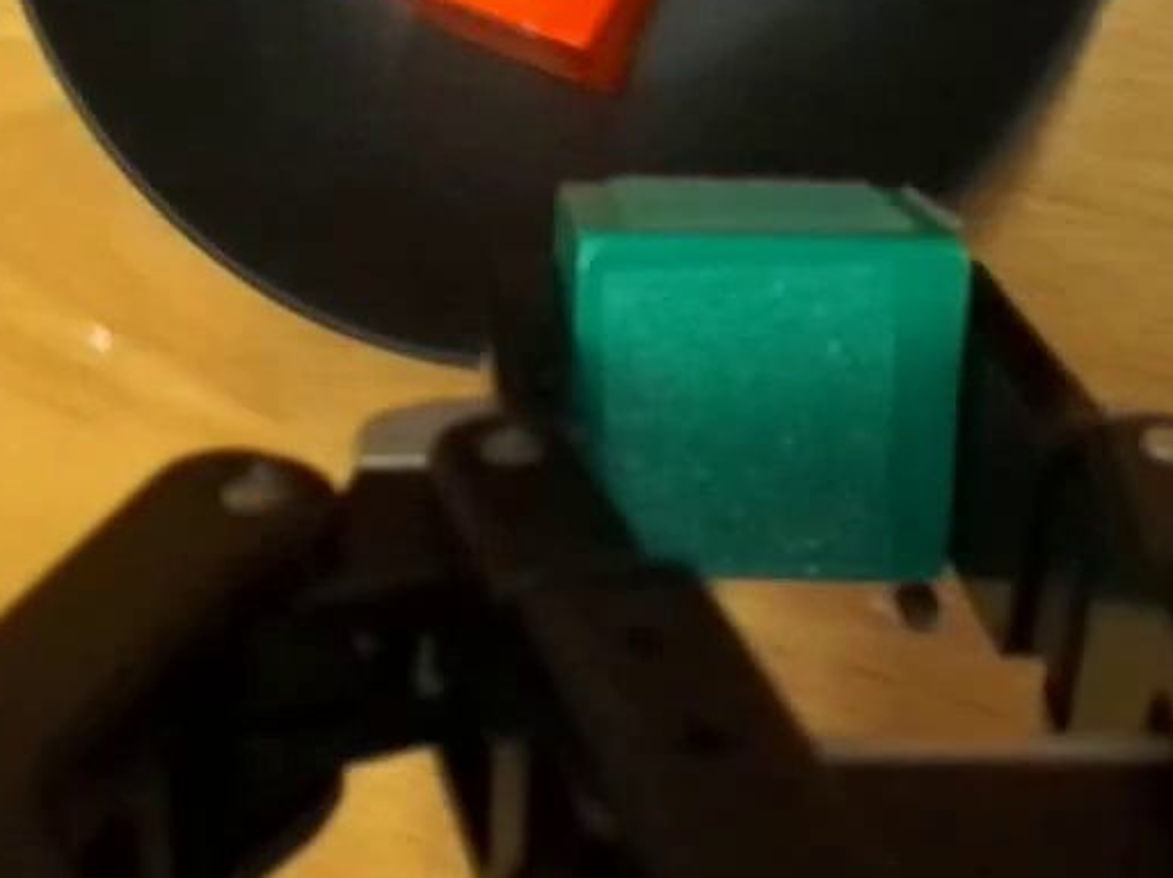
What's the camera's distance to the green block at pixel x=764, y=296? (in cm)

14.3

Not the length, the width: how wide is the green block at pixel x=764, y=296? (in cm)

3.4

